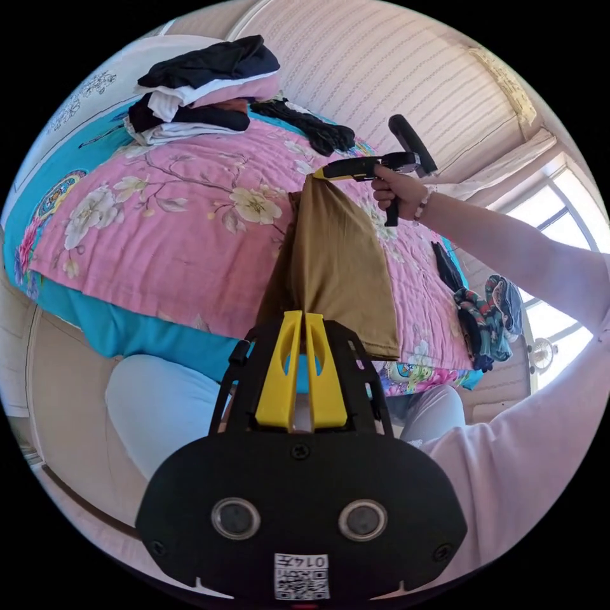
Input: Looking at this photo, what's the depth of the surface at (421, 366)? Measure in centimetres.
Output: 38.6 cm.
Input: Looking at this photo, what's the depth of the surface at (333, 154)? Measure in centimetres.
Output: 56.4 cm.
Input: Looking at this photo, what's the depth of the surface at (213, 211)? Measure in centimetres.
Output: 22.6 cm.
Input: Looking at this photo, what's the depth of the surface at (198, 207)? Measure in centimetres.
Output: 21.6 cm.
